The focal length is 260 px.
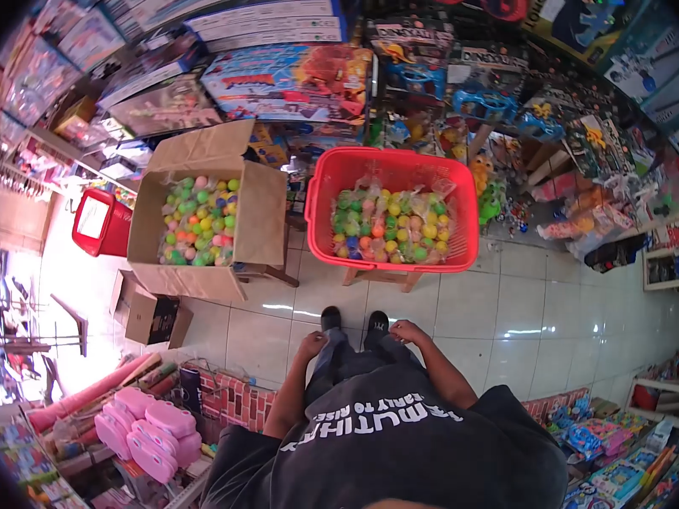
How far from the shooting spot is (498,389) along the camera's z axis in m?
0.30

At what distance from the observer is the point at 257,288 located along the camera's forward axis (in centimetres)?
148.1

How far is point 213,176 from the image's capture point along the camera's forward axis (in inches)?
27.84

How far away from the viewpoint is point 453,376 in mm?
443

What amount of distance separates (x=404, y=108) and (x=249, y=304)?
1341 mm

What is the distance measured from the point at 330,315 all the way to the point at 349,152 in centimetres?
93.6

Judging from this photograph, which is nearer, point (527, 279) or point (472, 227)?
point (472, 227)

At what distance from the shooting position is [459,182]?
621 millimetres

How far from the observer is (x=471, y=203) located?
0.58m

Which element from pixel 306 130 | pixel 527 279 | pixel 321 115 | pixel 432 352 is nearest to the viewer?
pixel 432 352

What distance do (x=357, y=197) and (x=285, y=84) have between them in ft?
1.25

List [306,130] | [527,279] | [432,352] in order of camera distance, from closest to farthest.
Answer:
[432,352]
[306,130]
[527,279]

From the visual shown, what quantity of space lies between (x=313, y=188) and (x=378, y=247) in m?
0.25

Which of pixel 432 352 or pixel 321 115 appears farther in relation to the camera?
pixel 321 115

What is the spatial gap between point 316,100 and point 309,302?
1117 millimetres

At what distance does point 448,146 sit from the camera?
796 millimetres

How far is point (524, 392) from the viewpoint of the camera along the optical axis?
3.911ft

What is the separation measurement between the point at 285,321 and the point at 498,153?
5.101ft

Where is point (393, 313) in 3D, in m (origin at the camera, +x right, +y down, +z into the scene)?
(0.292, 0.320, 1.380)

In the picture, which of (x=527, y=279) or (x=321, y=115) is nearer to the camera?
(x=321, y=115)

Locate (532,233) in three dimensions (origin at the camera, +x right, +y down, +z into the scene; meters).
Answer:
(1.223, -0.133, 1.324)

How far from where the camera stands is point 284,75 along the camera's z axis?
0.46m

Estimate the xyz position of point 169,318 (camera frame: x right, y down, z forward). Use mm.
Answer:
(-1009, 376, 1278)
